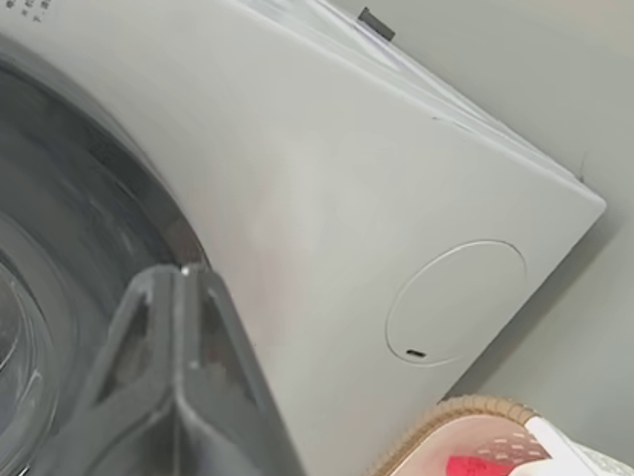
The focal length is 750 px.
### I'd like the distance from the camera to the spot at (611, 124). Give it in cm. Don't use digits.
Sixty-two centimetres.

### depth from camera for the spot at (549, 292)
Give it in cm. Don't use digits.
Sixty-one centimetres.

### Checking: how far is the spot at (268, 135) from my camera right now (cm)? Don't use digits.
Forty-three centimetres.

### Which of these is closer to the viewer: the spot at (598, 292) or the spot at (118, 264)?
The spot at (118, 264).

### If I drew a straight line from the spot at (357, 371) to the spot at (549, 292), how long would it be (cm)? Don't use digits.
Seventeen centimetres.

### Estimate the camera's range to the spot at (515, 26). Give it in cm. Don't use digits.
Seventy-three centimetres.

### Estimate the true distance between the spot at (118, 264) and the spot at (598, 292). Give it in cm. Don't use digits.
Thirty-six centimetres.

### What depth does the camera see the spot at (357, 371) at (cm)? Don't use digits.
Fifty-five centimetres.

